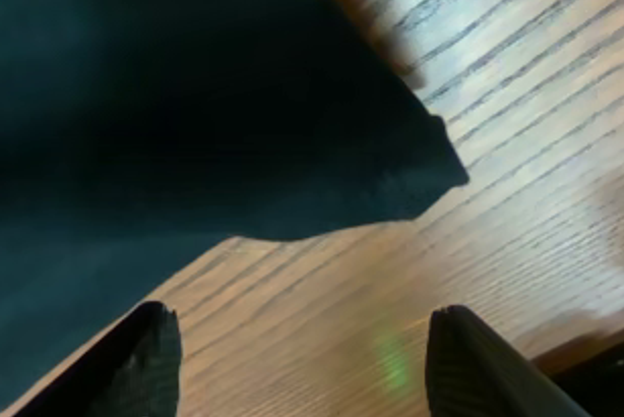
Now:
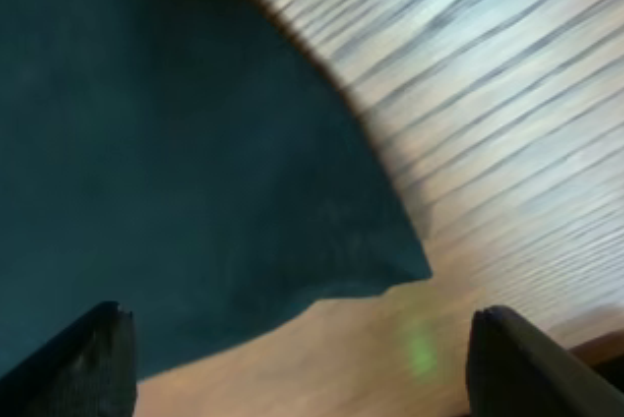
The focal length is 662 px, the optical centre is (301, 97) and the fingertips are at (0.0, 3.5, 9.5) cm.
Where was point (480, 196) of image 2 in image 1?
[438, 211]
